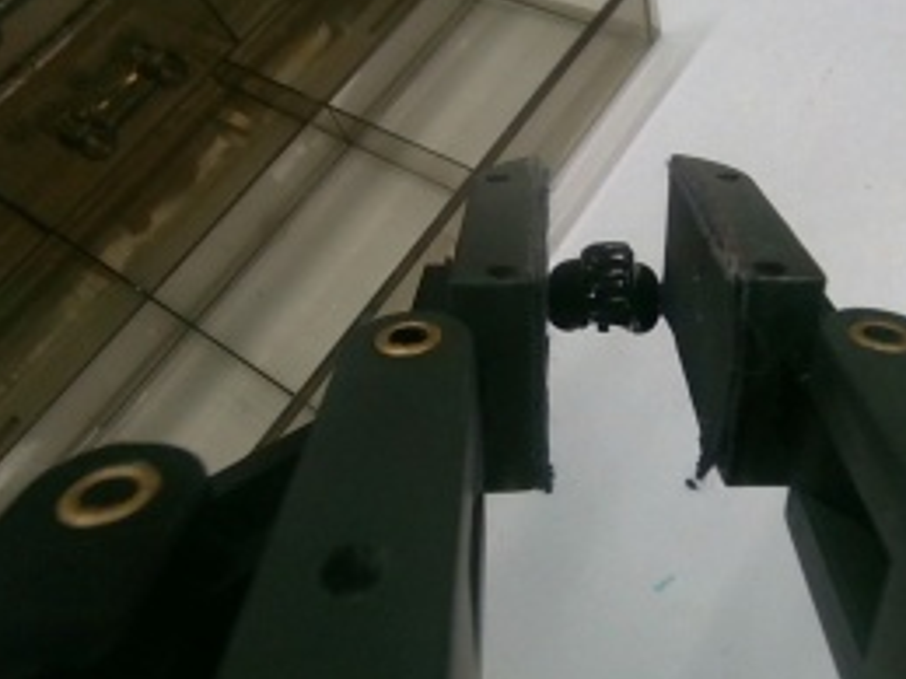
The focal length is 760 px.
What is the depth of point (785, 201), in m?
0.20
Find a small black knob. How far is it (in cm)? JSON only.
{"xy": [606, 288], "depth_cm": 10.3}
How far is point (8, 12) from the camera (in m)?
0.16
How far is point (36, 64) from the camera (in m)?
0.17
